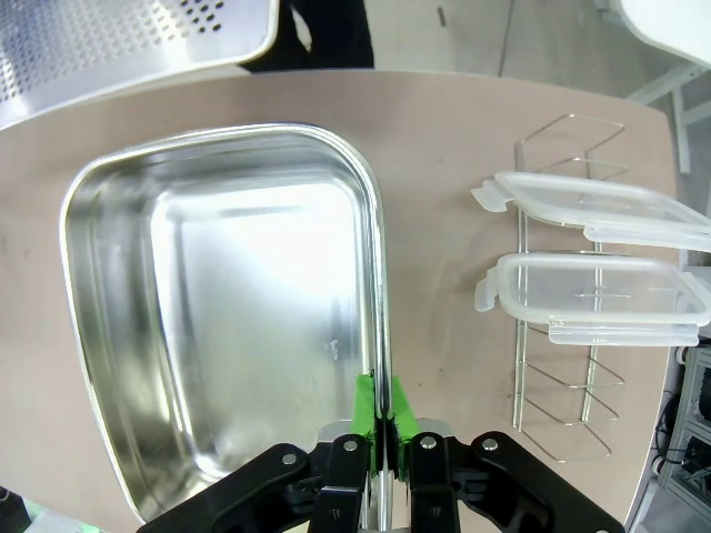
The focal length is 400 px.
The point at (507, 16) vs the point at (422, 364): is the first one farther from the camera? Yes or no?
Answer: Yes
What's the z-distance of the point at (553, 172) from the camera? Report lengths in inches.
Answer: 15
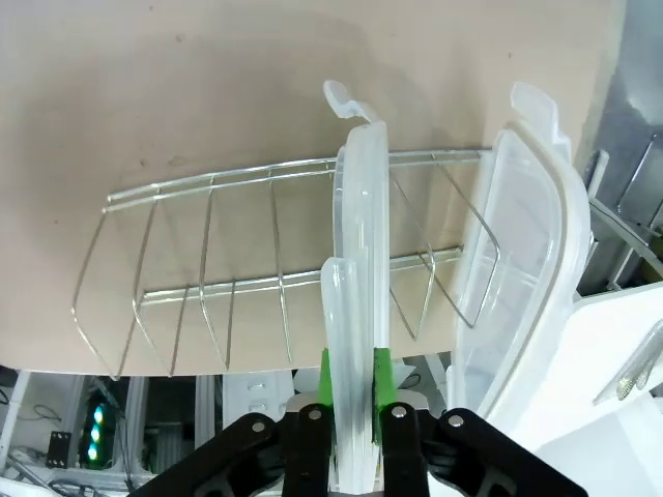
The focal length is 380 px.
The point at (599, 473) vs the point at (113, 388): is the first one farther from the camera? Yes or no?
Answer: No
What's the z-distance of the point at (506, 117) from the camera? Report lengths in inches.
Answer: 9
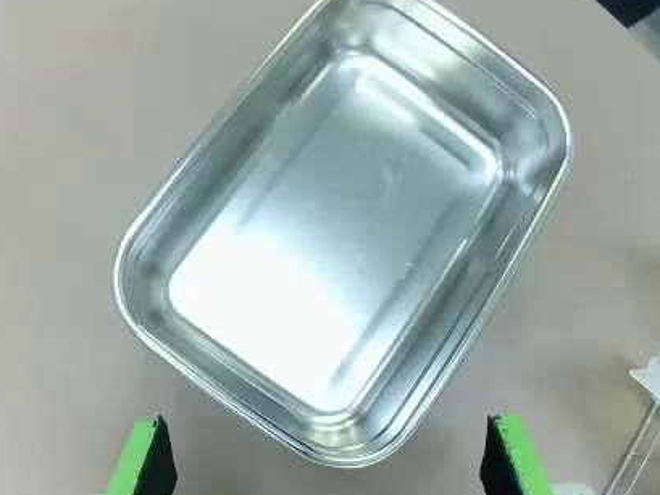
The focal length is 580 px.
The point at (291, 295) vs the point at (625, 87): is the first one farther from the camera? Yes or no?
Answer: No
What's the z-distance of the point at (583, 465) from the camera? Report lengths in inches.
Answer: 11
